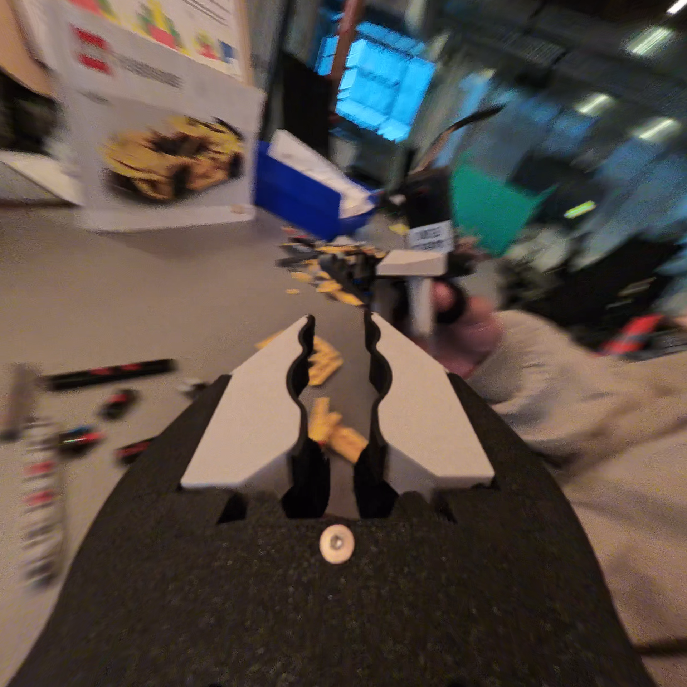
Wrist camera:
In this image, is pixel [685, 342] over 1m away from the camera? Answer in JSON.
Answer:
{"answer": true}
In this image, is pixel [67, 231] over 0.56m away from the camera? Answer in JSON.
Answer:
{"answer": false}
In this image, is pixel [2, 79] over 2.2m away from the camera? Answer in JSON.
Answer:
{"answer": false}
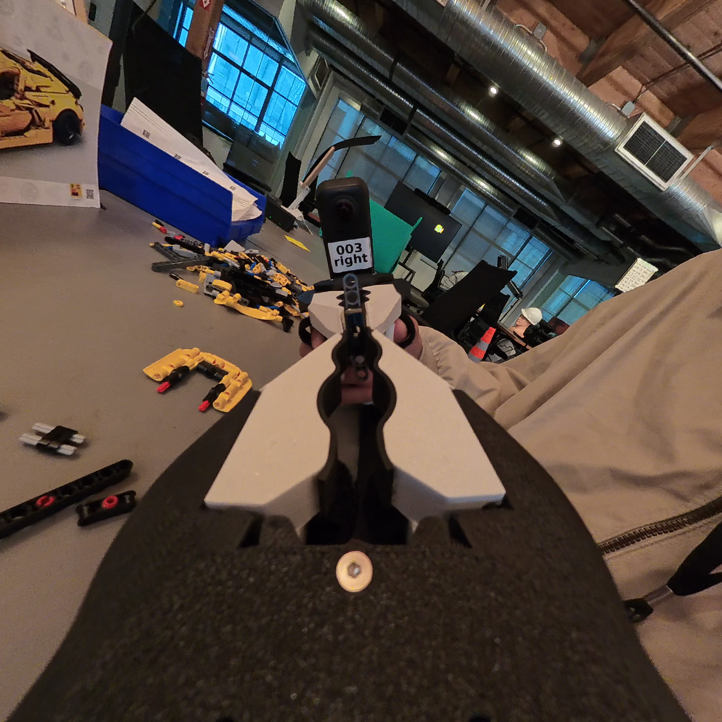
In this image, is pixel [504, 78] over 6m away from the camera? Answer in JSON.
Answer:
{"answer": false}
In this image, is pixel [227, 229] over 0.31m away from the camera? Answer in JSON.
Answer:
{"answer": true}
In this image, is pixel [551, 58] over 1.1m away from the camera? Answer in JSON.
Answer:
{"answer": true}
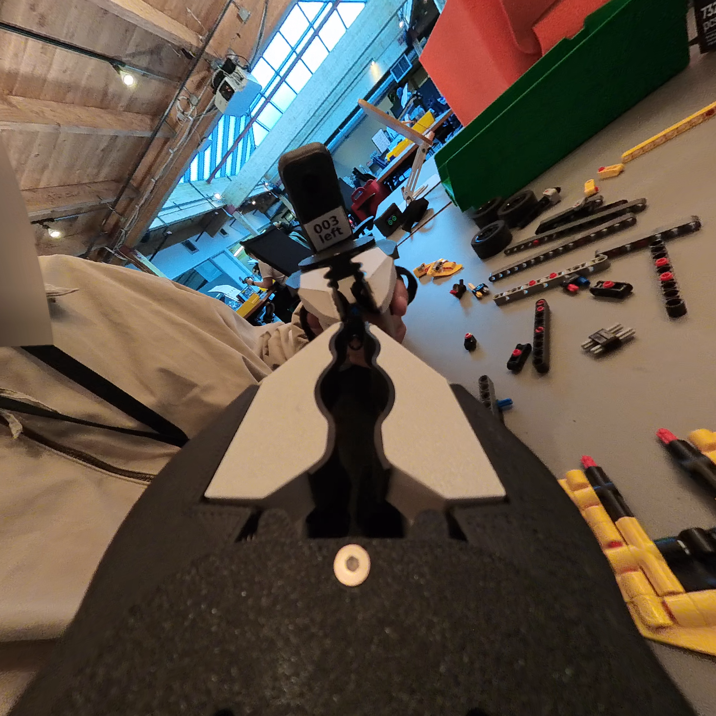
In this image, is pixel [244, 21] over 2m away from the camera? Answer in JSON.
Answer:
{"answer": true}
In this image, is pixel [59, 547] over 0.1m away from the camera? Answer in JSON.
Answer:
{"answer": true}
In this image, is pixel [544, 82] over 0.6m away from the camera? Answer in JSON.
Answer:
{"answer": false}
